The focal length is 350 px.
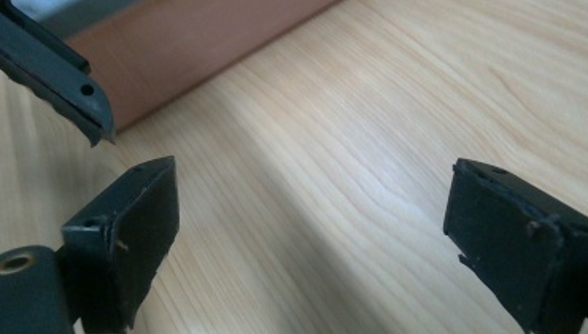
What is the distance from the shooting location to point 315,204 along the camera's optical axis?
0.18m

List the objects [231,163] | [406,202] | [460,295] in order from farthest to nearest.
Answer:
1. [231,163]
2. [406,202]
3. [460,295]

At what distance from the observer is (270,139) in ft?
0.67

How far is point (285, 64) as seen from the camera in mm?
237

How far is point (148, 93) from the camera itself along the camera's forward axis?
0.717ft

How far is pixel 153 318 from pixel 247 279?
48mm

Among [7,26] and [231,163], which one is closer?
[7,26]

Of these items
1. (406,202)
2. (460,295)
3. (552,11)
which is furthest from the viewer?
(552,11)

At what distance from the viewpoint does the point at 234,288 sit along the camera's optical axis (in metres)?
0.16

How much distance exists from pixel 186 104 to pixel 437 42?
17.0cm

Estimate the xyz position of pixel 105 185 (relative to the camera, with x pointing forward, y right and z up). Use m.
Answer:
(0.207, -0.116, -0.011)

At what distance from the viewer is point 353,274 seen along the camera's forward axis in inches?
6.19

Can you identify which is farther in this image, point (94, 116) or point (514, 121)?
point (514, 121)

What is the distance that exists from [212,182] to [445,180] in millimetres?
124

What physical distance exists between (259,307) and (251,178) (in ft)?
0.22

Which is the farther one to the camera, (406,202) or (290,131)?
(290,131)

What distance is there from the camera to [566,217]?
0.213 ft

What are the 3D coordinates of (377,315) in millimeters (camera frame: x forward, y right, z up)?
(147, 35, -62)

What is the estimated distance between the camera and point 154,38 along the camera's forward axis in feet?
0.64

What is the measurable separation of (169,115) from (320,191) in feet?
0.39

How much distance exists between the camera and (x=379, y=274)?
156 millimetres

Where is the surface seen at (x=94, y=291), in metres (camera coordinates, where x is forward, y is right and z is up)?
(0.061, -0.036, -0.023)

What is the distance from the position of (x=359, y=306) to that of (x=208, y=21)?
178mm
